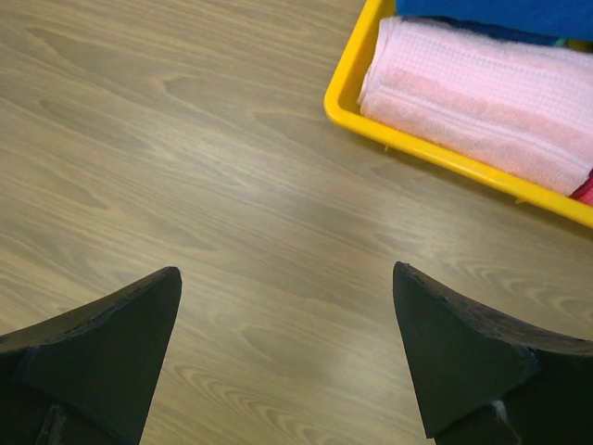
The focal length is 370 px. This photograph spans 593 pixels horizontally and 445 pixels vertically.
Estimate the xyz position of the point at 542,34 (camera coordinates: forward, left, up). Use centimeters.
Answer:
(26.2, -17.7, 13.8)

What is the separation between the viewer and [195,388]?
1.266 ft

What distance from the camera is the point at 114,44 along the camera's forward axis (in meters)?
0.403

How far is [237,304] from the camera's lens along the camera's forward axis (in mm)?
377

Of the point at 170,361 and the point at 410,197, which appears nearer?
the point at 410,197

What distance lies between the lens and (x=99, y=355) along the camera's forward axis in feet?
0.290

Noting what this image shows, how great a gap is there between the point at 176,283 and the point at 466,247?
28.3 centimetres

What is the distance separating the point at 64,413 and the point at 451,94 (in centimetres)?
28.4

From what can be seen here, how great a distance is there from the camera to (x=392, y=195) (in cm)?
35.0

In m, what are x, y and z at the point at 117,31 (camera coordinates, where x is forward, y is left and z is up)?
(0.403, 0.201, 0.215)

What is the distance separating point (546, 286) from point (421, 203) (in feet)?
0.436

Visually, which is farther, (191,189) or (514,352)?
(191,189)

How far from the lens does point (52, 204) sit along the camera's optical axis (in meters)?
0.416

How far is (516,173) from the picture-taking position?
27.6cm

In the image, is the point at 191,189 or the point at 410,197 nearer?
the point at 410,197

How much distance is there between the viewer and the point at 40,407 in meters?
0.068

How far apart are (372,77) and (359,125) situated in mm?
37

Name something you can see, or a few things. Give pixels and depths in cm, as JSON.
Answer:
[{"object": "rolled pink towel", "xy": [482, 103], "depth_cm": 26.3}]
